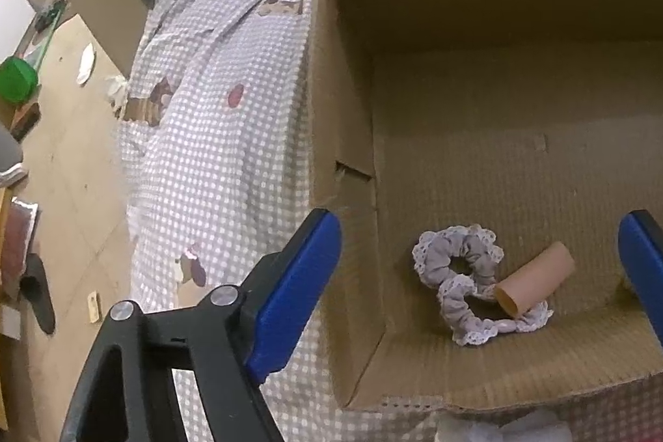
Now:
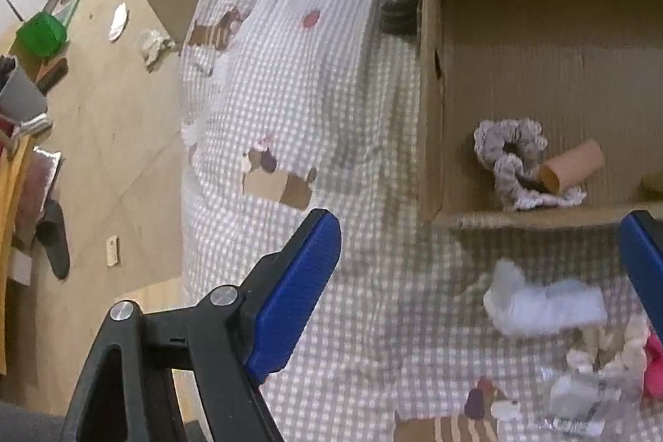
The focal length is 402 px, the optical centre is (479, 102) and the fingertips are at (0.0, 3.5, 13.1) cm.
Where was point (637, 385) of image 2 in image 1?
out of view
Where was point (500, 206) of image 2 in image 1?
[450, 333]
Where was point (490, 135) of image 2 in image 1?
[432, 252]
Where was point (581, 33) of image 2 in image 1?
[542, 104]
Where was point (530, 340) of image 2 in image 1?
out of view
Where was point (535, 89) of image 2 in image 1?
[487, 182]
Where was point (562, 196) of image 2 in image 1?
[522, 320]
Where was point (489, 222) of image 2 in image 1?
[415, 407]
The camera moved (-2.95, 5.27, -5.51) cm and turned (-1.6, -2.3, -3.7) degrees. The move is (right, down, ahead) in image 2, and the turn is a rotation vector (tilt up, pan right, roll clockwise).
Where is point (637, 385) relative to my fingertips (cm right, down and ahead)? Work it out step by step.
In image 1: out of view, so can't triangulate
Depth ≈ 17.3 cm
Right of the camera ≈ 8.9 cm
Down from the camera ≈ 16.0 cm
Offset = (right, down, depth) - fingertips = (8.9, 16.0, 17.3) - (0.0, 3.5, 13.1) = (8.9, 12.5, 4.2) cm
Between the fingers? no
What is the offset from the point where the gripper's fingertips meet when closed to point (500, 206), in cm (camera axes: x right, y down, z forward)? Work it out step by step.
In image 1: (450, 333)
Lens distortion: too large to triangulate
Depth ≈ 26.1 cm
Right of the camera ≈ 1.4 cm
Down from the camera ≈ 6.9 cm
Offset = (right, down, depth) - fingertips = (1.4, 6.9, 26.1) - (0.0, 3.5, 13.1) = (1.4, 3.4, 13.0) cm
Between the fingers? no
